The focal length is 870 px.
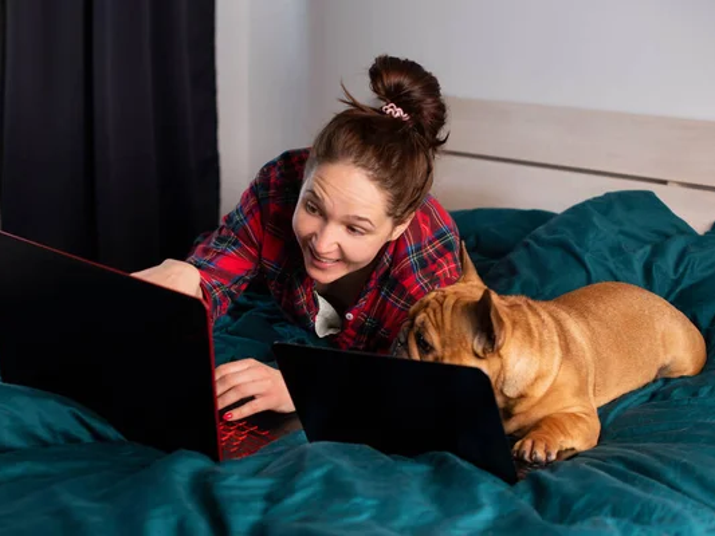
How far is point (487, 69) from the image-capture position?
3.05 meters

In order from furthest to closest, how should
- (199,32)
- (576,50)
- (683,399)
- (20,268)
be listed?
(199,32), (576,50), (683,399), (20,268)

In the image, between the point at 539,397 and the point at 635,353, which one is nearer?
the point at 539,397

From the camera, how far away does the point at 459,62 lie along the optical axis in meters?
3.11

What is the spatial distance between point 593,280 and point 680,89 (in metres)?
0.83

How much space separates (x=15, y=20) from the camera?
9.47ft

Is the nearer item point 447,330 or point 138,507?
point 138,507

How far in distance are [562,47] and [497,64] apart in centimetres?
24

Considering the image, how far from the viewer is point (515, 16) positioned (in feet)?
9.73

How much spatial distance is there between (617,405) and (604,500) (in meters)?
0.62

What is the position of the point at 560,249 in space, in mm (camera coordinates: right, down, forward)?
(534, -48, 2307)

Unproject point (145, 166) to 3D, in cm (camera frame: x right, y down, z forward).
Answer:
(-79, -38, 326)

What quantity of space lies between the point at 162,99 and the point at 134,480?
8.13 ft

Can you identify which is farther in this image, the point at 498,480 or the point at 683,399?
the point at 683,399

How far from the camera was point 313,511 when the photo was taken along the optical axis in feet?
3.58

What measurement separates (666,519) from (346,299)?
40.9 inches

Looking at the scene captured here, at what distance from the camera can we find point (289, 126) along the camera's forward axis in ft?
12.2

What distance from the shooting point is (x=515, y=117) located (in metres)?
2.97

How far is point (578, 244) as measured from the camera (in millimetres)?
2303

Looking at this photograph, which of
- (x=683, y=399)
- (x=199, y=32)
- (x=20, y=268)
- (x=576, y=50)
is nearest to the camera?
(x=20, y=268)

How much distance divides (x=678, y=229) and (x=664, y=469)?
1.28 meters

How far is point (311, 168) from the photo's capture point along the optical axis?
70.0 inches

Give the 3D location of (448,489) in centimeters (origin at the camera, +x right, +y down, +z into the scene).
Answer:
(12, 30, 118)
